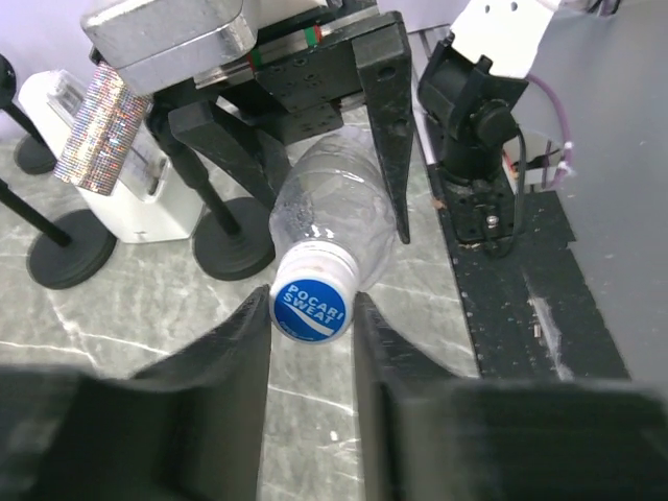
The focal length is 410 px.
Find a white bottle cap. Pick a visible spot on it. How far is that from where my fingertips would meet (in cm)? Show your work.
Where the fingertips would meet: pixel (316, 301), depth ≈ 14.9 cm
White bottle cap: pixel (316, 284), depth ≈ 13.1 cm
Ahead = object depth - fingertip depth = 13.1 - 14.9 = -1.8 cm
Right of the fingertips ≈ 0.1 cm
Down from the fingertips ≈ -0.8 cm
Total distance = √(ahead² + right² + down²) = √((-1.8)² + 0.1² + (-0.8)²) = 2.0 cm
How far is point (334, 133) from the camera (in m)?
0.23
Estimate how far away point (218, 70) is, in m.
0.17
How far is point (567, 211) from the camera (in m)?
0.42
